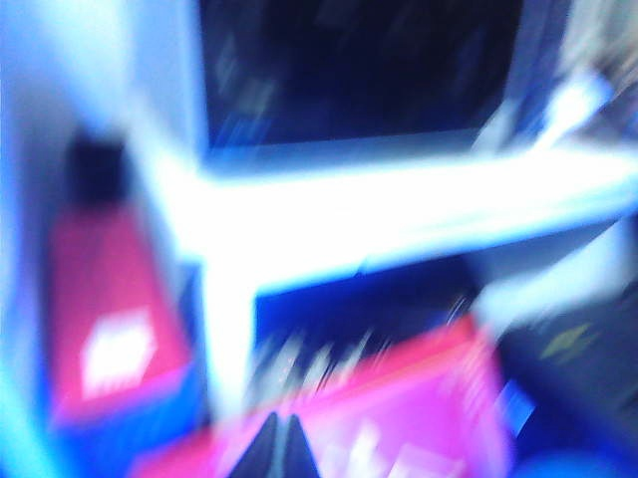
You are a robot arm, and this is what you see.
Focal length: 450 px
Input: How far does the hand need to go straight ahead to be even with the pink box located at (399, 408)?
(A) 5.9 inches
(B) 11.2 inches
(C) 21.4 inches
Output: B
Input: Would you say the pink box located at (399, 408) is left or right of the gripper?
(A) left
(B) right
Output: B
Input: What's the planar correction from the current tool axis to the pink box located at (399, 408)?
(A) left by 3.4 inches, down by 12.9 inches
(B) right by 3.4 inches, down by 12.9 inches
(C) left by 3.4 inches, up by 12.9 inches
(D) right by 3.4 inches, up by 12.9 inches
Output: B
